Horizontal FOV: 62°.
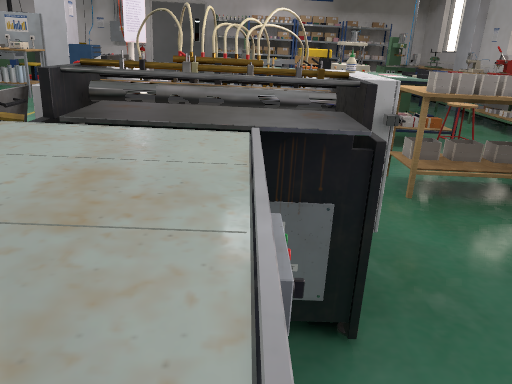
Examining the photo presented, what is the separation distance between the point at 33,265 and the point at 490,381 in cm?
168.2

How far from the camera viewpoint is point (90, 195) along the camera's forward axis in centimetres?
61.4

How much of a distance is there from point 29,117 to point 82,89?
4930 mm

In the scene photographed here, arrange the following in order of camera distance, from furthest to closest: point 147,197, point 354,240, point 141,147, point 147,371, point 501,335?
point 501,335
point 354,240
point 141,147
point 147,197
point 147,371

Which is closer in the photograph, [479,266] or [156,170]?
[156,170]

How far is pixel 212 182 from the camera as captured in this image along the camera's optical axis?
0.700 meters

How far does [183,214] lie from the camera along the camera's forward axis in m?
0.563

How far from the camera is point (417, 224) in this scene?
2945 millimetres

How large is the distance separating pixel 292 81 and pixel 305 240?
1.955ft

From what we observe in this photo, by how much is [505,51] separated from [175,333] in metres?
9.181

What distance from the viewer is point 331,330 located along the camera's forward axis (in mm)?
1783

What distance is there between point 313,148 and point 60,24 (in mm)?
8804

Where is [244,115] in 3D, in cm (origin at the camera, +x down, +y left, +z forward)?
(-25.1, 3.8, 138.8)

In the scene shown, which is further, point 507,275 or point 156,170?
point 507,275

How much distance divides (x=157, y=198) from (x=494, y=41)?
30.667 ft

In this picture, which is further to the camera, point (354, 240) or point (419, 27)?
point (419, 27)

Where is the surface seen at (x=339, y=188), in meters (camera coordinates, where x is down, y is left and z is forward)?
(-0.012, -0.294, 1.488)

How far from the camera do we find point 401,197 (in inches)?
137.09

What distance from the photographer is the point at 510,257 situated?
252.8 centimetres

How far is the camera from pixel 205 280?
40.9 centimetres

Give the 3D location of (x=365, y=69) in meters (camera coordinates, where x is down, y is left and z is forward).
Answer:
(-2.302, -2.058, 7.936)

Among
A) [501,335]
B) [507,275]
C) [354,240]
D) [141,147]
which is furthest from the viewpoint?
[507,275]

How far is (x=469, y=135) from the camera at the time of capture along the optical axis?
21.058 feet
